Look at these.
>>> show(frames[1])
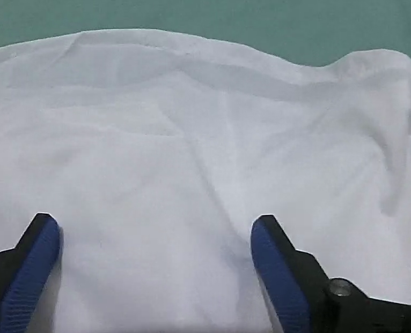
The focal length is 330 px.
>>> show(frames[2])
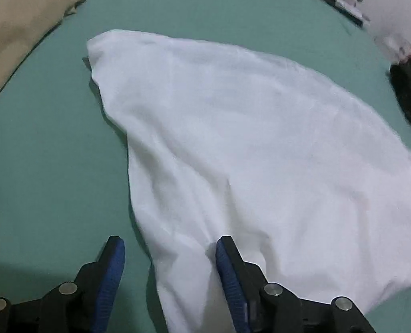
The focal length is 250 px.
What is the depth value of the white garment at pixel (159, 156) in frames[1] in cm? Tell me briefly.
Approximately 14.4 centimeters.

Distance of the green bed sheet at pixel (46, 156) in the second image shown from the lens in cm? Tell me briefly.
12.2 centimeters, roughly.

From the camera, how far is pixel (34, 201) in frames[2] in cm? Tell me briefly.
Its depth is about 10.7 centimeters.

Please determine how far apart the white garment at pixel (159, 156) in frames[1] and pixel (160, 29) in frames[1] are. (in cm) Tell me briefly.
I'd say 9.8 centimeters.

